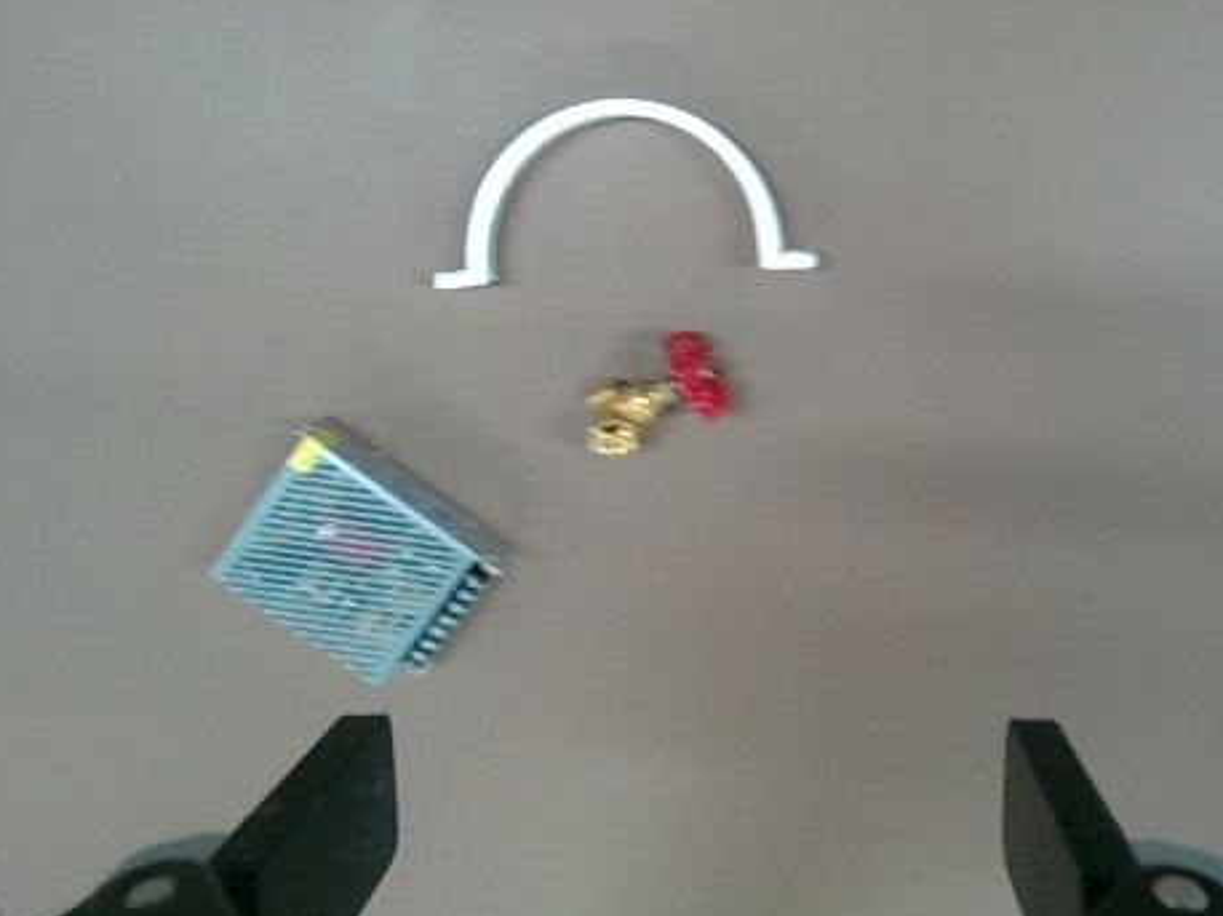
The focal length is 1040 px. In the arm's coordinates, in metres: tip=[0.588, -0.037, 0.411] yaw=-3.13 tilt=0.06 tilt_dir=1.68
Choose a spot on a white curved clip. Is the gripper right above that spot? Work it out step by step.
White curved clip: pixel (479, 273)
Where the gripper would land: (741, 385)
Offset right in the image ≈ -0.137 m
Offset up in the image ≈ 0.066 m
Image right, in the arm's axes = (cos(yaw), sin(yaw)) = (cos(-3.13), sin(-3.13)) = (-1.000, -0.012)
Image up, in the arm's axes = (-sin(yaw), cos(yaw)) = (0.012, -1.000)
Move = offset right * image right + offset up * image up = -0.137 * (-1.000, -0.012) + 0.066 * (0.012, -1.000) = (0.138, -0.064) m
Target = tip + move = (0.588, -0.037) + (0.138, -0.064) = (0.726, -0.101) m
Distance to move = sqrt(0.138^2 + (-0.064)^2) = 0.152 m
Lined up (within 0.02 m)? 0.152 >= 0.02, so no
